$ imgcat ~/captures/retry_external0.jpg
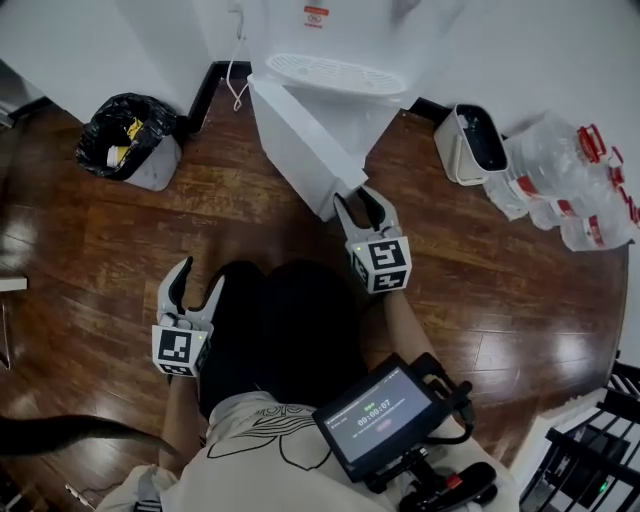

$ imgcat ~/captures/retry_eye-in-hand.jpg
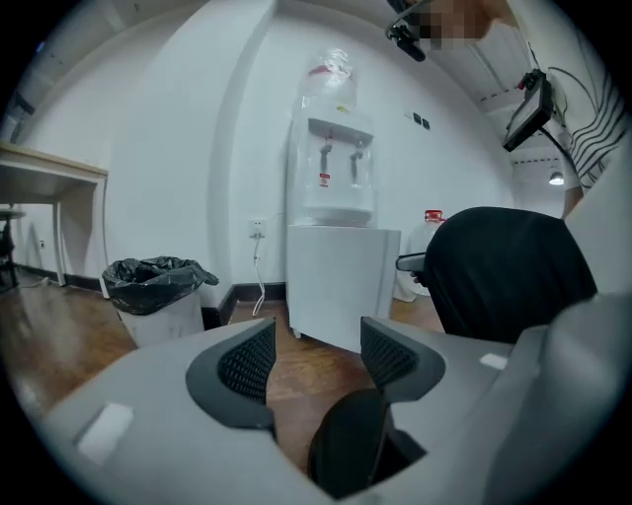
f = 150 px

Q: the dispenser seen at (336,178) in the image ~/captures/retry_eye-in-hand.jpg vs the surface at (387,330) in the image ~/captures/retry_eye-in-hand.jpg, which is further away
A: dispenser seen at (336,178) in the image ~/captures/retry_eye-in-hand.jpg
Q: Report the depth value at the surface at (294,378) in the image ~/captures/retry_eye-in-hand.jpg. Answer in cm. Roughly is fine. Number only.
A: 32
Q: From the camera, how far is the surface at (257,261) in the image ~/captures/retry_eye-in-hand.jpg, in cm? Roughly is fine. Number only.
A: 70
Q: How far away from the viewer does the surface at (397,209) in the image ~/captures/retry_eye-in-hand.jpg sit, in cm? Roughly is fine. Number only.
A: 87
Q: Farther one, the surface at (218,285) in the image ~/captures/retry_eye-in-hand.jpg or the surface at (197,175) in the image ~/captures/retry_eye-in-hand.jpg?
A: surface at (218,285) in the image ~/captures/retry_eye-in-hand.jpg
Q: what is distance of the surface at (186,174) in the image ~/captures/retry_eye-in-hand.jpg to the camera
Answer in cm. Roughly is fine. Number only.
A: 38
